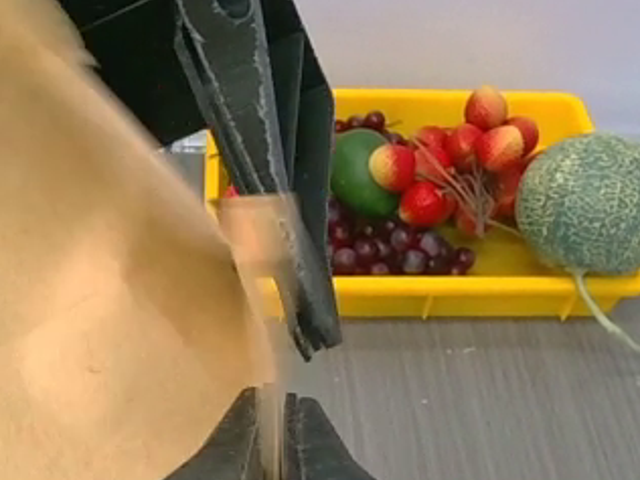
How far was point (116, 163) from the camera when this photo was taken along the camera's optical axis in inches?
5.44

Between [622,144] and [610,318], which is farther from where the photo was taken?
[610,318]

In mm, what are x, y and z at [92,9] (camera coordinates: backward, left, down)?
(-190, 54, -54)

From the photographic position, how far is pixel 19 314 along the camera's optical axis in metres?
0.139

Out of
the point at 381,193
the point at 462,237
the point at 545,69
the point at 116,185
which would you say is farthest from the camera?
the point at 545,69

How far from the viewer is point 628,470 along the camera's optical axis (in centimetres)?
61.4

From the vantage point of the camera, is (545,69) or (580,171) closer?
(580,171)

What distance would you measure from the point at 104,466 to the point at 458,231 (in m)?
0.607

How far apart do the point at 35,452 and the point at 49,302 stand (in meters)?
0.027

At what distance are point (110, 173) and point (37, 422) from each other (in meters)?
0.047

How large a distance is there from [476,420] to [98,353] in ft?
1.751

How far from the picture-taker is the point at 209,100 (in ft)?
0.580

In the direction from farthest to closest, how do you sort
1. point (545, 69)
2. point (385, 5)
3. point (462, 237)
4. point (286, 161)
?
point (545, 69)
point (385, 5)
point (462, 237)
point (286, 161)

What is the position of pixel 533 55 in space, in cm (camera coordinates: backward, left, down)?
(-85.6, -22.2, -19.0)

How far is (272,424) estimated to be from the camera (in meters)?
0.122

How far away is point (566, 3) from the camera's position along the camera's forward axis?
0.812 metres

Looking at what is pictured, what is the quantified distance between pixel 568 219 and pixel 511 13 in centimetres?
29.2

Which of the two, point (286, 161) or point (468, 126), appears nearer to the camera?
point (286, 161)

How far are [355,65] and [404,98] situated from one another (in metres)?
0.084

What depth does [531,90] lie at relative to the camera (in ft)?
2.910

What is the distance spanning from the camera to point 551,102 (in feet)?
2.645

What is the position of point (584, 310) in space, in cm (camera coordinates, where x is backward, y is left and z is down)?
(-69.5, -22.9, 6.3)

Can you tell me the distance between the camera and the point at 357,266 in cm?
66.0
